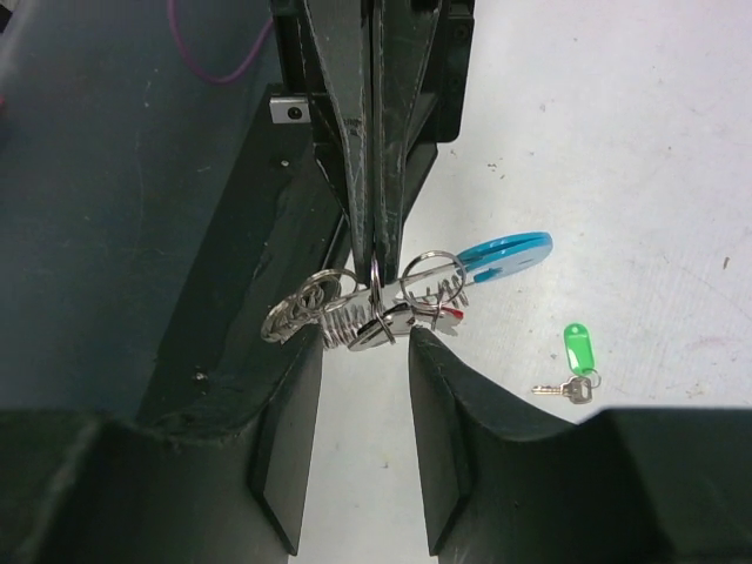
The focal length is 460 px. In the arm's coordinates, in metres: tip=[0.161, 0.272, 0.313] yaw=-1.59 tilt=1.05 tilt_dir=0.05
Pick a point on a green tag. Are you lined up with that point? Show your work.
Green tag: pixel (578, 346)
Spot straight below the gripper: (368, 340)
Offset right in the picture ~ 0.163 m
Offset up in the picture ~ 0.009 m
Picture right, in the arm's axes = (cos(yaw), sin(yaw)) = (cos(-1.59), sin(-1.59)) = (-0.019, -1.000)
Picture up, in the arm's axes = (-sin(yaw), cos(yaw)) = (1.000, -0.019)
Move = offset right * picture right + offset up * picture up = 0.163 * (-0.019, -1.000) + 0.009 * (1.000, -0.019) = (0.006, -0.163) m
Target = tip + move = (0.161, 0.272) + (0.006, -0.163) = (0.167, 0.109) m
Length of the move = sqrt(0.006**2 + (-0.163)**2) = 0.163 m
Lined up (within 0.02 m)? 0.163 >= 0.02, so no
